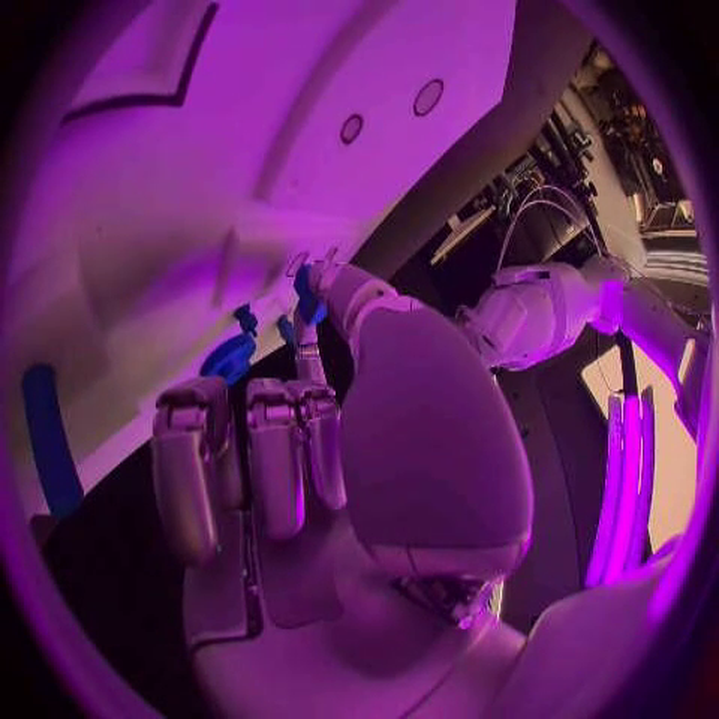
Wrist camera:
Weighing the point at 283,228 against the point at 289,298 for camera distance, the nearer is the point at 283,228.
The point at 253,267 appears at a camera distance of 11cm.
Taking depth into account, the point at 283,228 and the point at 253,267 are 3cm apart.
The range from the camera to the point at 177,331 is 9cm.
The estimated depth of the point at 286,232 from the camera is 11cm.
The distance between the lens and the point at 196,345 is 12cm.
